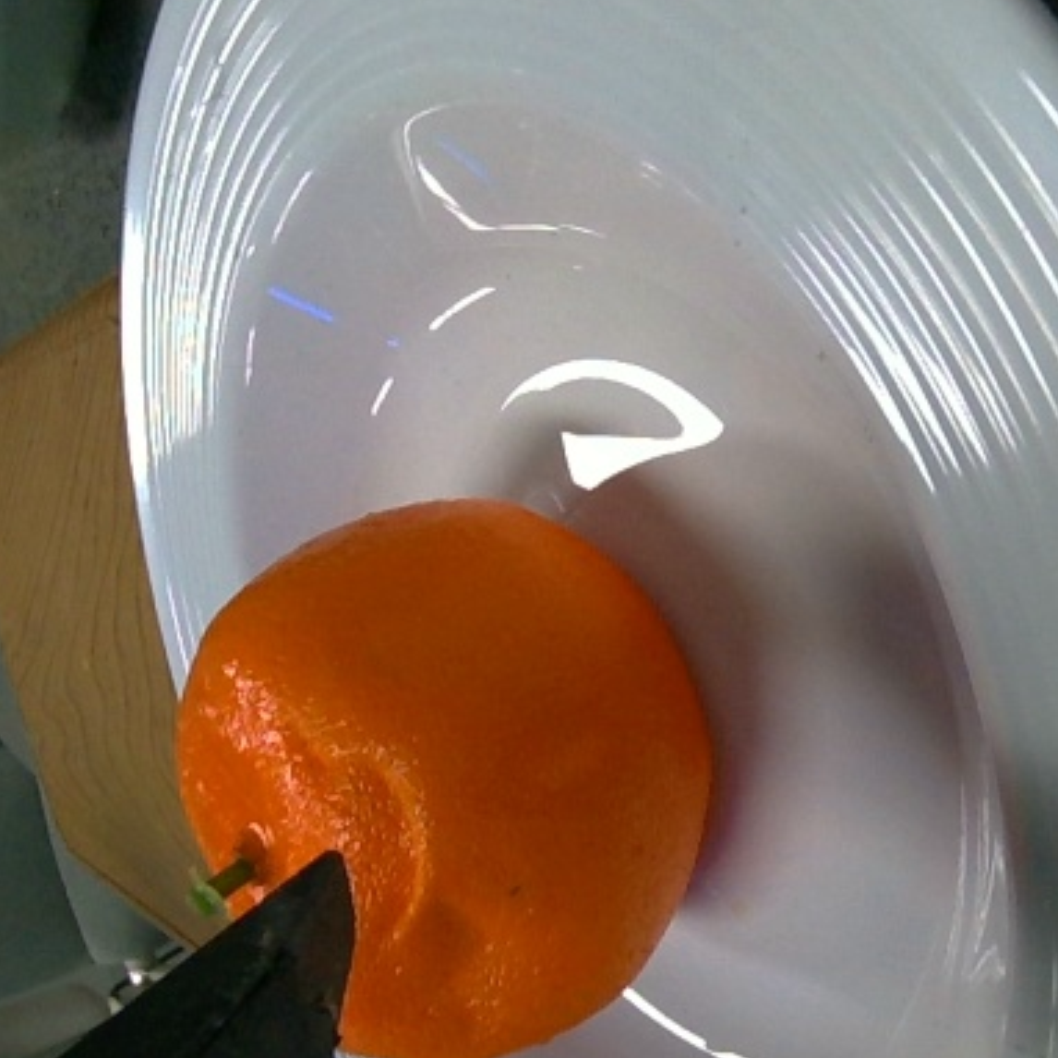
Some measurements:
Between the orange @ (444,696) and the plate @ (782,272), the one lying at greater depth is the orange.
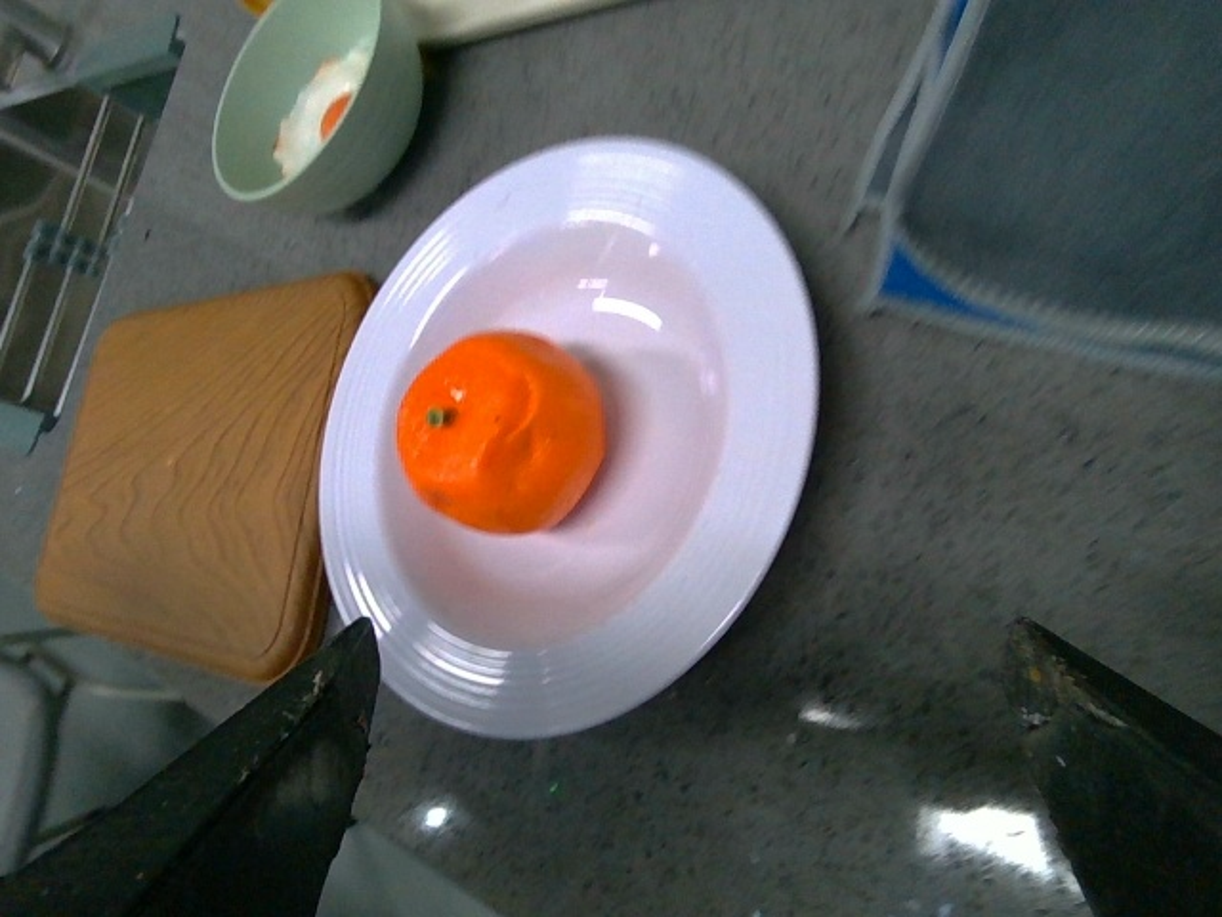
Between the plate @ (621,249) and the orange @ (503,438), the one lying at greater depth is the plate.
